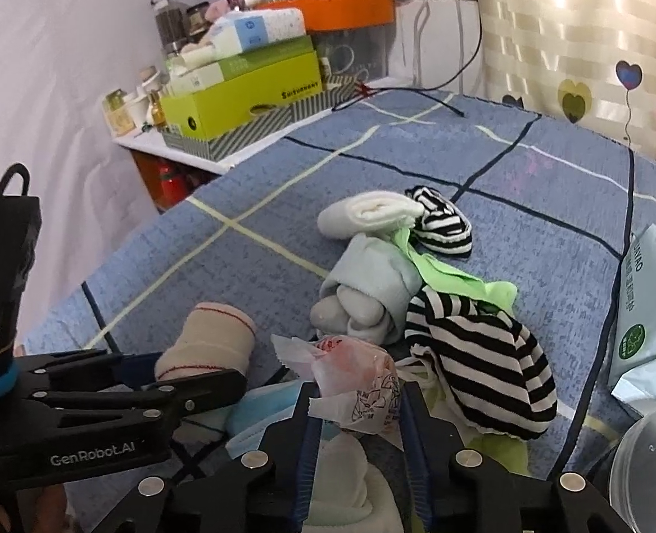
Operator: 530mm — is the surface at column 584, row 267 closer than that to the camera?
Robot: Yes.
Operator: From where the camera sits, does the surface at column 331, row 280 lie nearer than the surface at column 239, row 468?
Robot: No.
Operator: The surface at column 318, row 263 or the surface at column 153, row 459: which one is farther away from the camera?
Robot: The surface at column 318, row 263.
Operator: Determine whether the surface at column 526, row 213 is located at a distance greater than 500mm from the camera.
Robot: No.
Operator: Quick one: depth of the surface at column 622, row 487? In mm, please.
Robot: 73mm.
